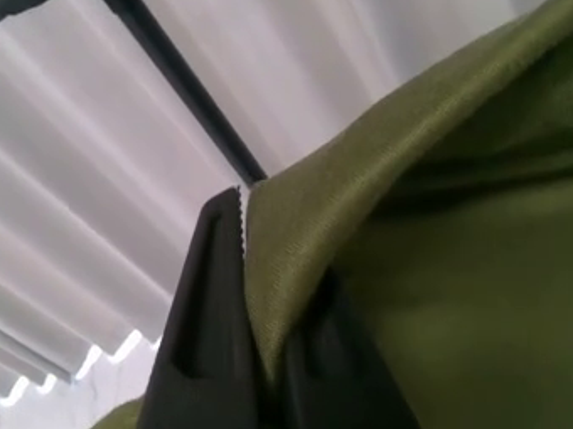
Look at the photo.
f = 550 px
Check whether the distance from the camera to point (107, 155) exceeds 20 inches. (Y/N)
Y
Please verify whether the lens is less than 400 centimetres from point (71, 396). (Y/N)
Y
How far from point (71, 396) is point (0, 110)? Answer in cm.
They're about 102.8 centimetres apart.
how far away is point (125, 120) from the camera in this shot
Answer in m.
About 1.144 metres.
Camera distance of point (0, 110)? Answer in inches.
Roughly 42.3 inches from the viewpoint.
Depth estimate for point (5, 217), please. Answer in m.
Somewhere near 1.270 metres.
